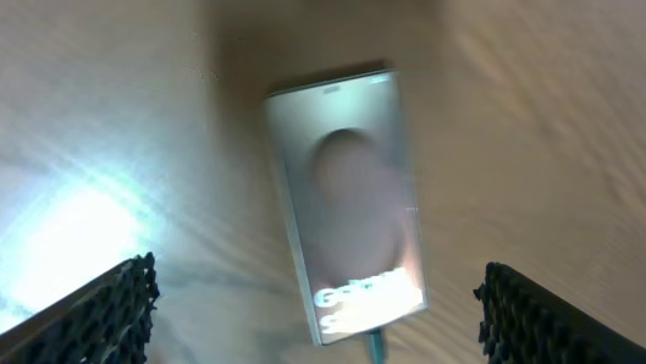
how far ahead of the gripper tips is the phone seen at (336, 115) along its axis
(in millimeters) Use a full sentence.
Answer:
Along where the gripper points, the separation between its tips and the phone seen at (336, 115) is 143 mm.
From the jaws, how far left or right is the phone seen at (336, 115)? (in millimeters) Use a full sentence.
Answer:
The lateral move that lines the hand up with the phone seen at (336, 115) is 6 mm to the right.
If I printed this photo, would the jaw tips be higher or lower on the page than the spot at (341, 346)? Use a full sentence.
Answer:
In the photo, the jaw tips appear higher than the spot at (341, 346).
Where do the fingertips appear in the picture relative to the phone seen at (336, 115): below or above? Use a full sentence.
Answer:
The fingertips appear below the phone seen at (336, 115) in the picture.
